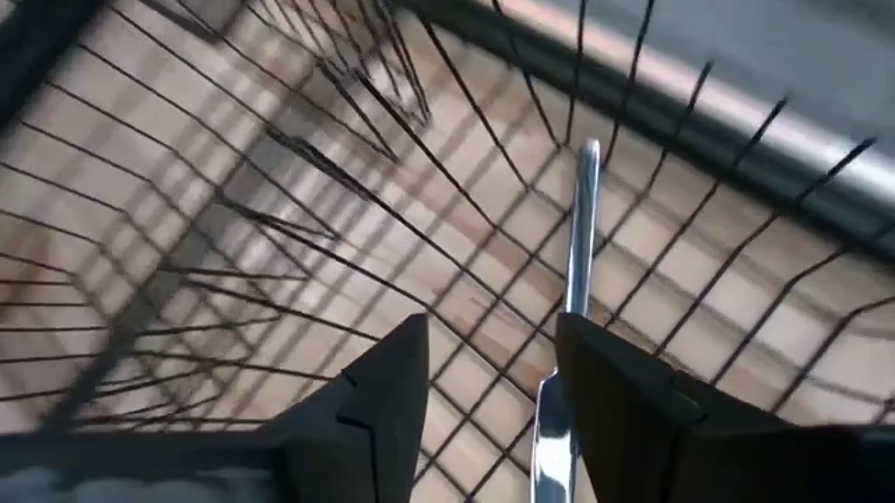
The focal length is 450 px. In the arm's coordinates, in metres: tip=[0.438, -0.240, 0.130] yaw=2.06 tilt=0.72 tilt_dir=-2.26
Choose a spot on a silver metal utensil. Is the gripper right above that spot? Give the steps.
Silver metal utensil: pixel (576, 266)
Spot straight below the gripper: (559, 360)
Offset right in the image ~ 0.012 m
Offset up in the image ~ 0.044 m
Image right, in the arm's axes = (cos(yaw), sin(yaw)) = (cos(2.06), sin(2.06)) = (-0.470, 0.883)
Image up, in the arm's axes = (-sin(yaw), cos(yaw)) = (-0.883, -0.470)
Move = offset right * image right + offset up * image up = 0.012 * (-0.470, 0.883) + 0.044 * (-0.883, -0.470) = (-0.044, -0.010) m
Target = tip + move = (0.438, -0.240) + (-0.044, -0.010) = (0.394, -0.250) m
Length of the move = sqrt((-0.044)**2 + (-0.010)**2) = 0.045 m
Lined up (within 0.02 m)? 0.045 >= 0.02, so no
